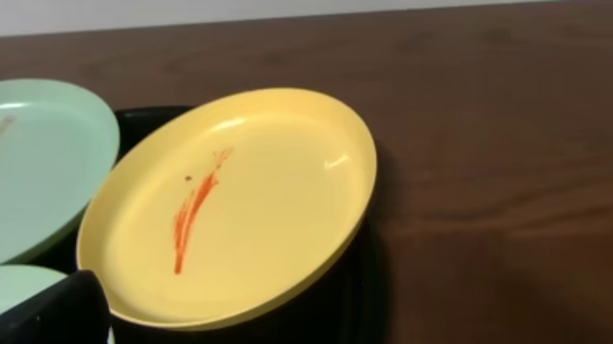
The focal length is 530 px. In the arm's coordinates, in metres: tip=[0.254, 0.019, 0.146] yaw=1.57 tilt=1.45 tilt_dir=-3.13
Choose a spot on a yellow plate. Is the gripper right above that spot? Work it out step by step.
Yellow plate: pixel (222, 216)
Where the gripper would land: below the image
Gap right in the image: about -0.093 m
Gap up in the image: about 0.180 m
Image right, in the arm's axes = (cos(yaw), sin(yaw)) = (cos(1.57), sin(1.57)) = (0.001, 1.000)
Image up, in the arm's axes = (-sin(yaw), cos(yaw)) = (-1.000, 0.001)
Move = gap right * image right + gap up * image up = -0.093 * (0.001, 1.000) + 0.180 * (-1.000, 0.001) = (-0.180, -0.093) m
Target = tip + move = (0.254, 0.019) + (-0.180, -0.093) = (0.074, -0.074) m
Length of the move = sqrt((-0.180)^2 + (-0.093)^2) = 0.203 m
Lined up (within 0.02 m)? 0.203 >= 0.02, so no
